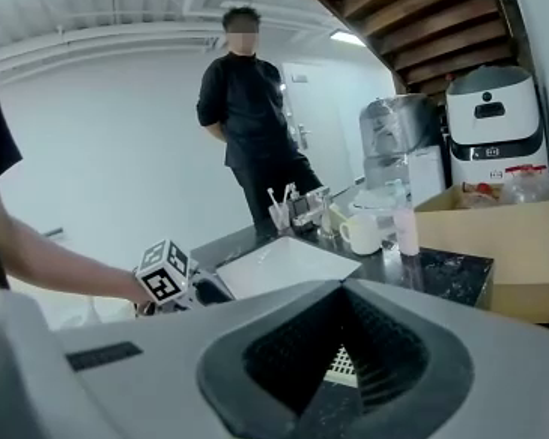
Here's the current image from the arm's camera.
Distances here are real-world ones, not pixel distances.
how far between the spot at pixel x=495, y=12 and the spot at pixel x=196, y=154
Looks like 311 centimetres.
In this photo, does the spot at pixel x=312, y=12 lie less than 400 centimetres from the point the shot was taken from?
yep
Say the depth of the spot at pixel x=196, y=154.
Looks like 248 centimetres.
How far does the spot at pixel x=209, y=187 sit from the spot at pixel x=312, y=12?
The distance is about 229 centimetres.
